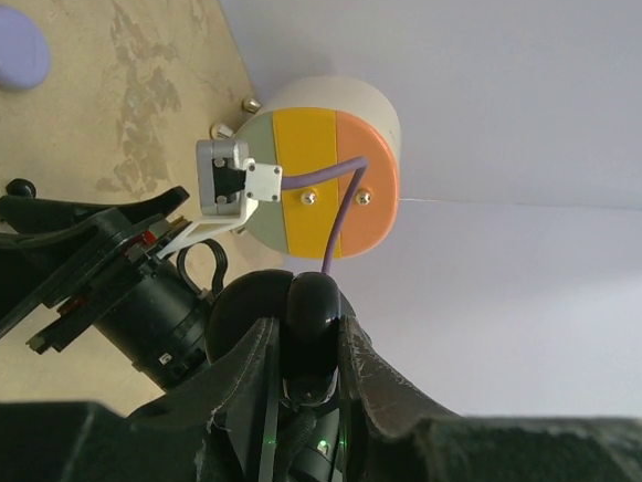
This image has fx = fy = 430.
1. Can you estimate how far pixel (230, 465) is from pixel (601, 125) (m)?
About 0.852m, straight-line.
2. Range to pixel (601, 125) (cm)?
Somewhere near 72.1cm.
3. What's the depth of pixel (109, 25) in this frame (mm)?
The camera is 387mm from pixel (109, 25).
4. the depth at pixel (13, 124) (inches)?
The camera is 11.9in from pixel (13, 124).
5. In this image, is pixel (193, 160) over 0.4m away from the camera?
Yes.
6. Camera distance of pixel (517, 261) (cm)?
The depth is 92.4cm.
